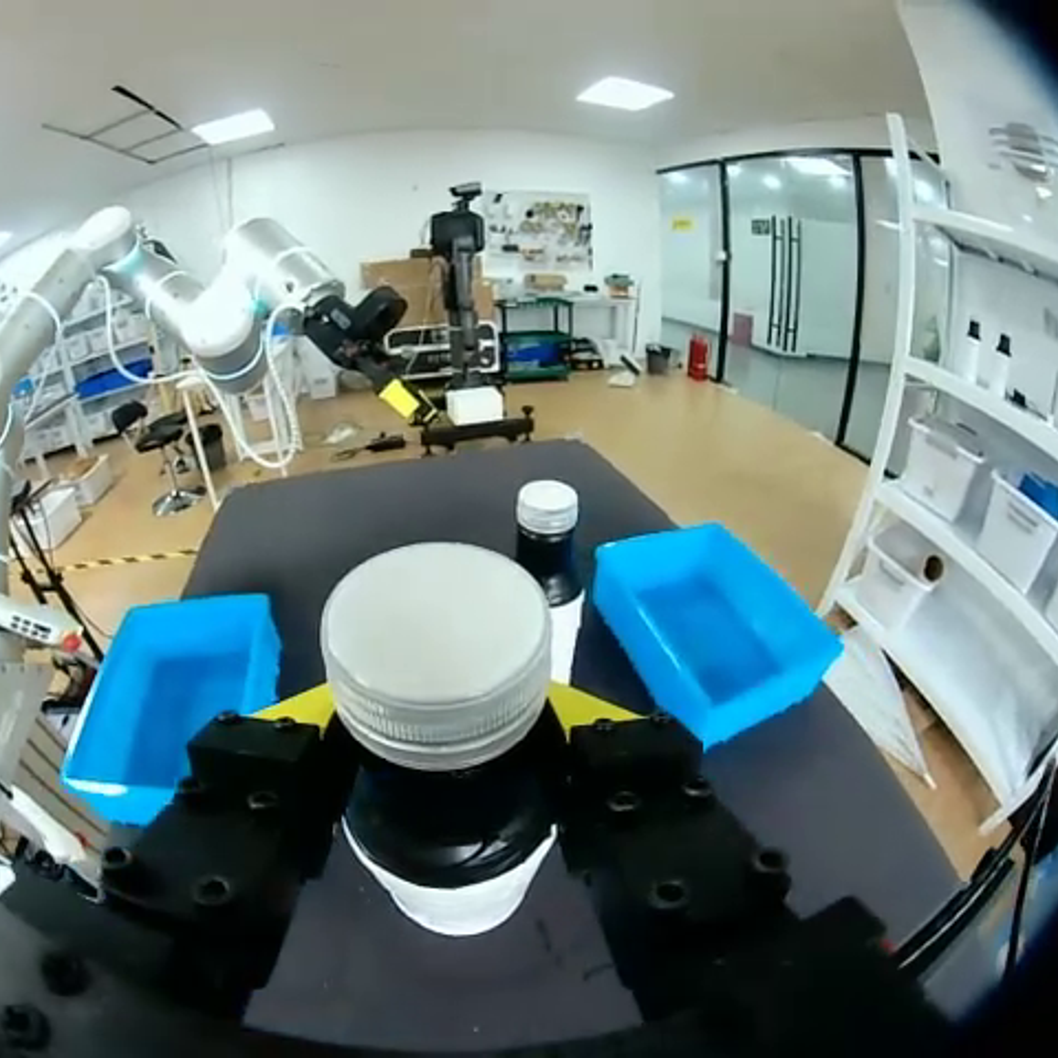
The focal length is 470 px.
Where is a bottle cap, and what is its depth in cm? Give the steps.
Pixel: (547, 505)
Opposite edges: (516, 508), (576, 508)
Span in the image = 576 − 516 = 60 px
Actual span ≈ 3.8 cm
Distance from the camera = focal length × actual span ÷ span in the image = 470 × 3.8 ÷ 60 = 29.8 cm
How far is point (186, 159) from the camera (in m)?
2.60
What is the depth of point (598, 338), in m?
4.47
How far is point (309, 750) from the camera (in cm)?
7.6
